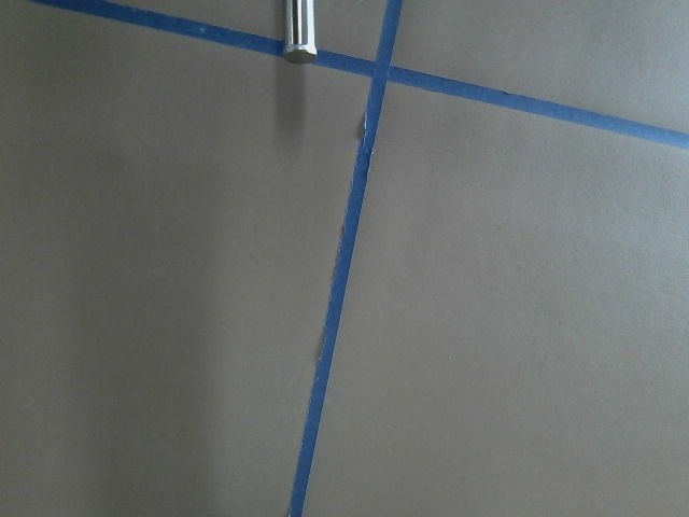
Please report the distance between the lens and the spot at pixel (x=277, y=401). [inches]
Depth: 13.9 in.
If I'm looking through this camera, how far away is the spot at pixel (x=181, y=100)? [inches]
Close to 12.7 in.
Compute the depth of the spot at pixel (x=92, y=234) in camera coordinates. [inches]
Somewhere near 12.9 in.
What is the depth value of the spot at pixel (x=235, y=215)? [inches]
It's roughly 13.2 in from the lens.
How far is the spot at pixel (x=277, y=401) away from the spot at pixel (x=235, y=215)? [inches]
5.3 in or so.
